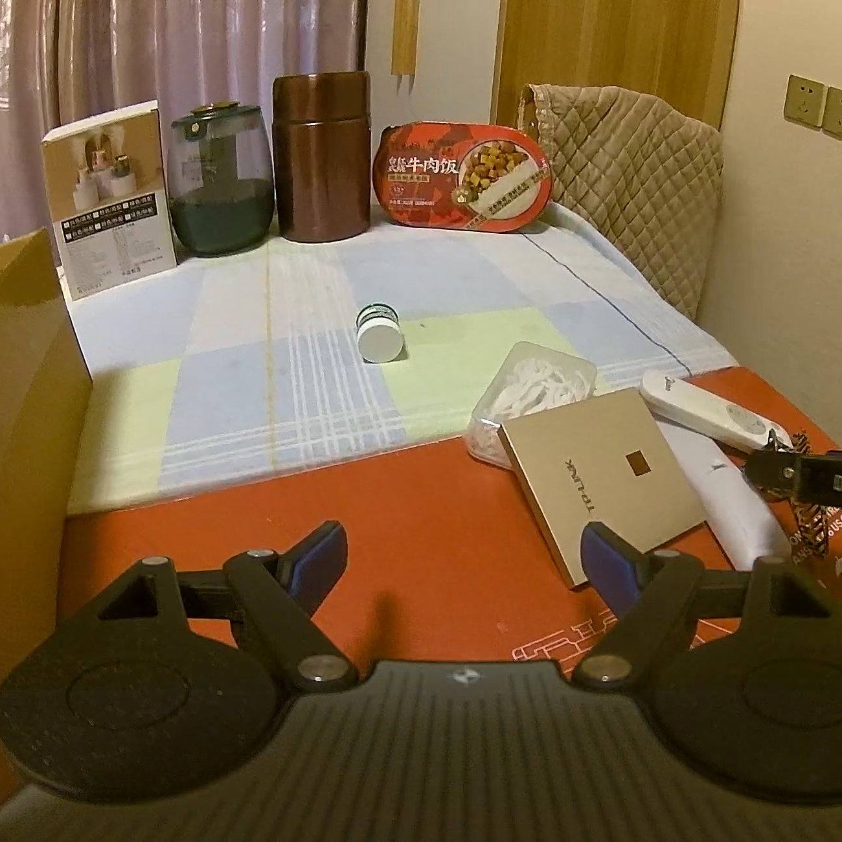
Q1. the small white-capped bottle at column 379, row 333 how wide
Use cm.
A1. roughly 3.1 centimetres

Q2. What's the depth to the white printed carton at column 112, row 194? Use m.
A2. roughly 0.353 metres

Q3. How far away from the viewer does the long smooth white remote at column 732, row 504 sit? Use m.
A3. roughly 0.227 metres

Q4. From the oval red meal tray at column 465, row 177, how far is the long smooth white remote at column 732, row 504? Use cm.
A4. roughly 45.9 centimetres

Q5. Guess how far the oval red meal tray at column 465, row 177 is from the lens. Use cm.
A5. roughly 51.9 centimetres

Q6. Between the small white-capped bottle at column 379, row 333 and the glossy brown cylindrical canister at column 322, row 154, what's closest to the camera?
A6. the small white-capped bottle

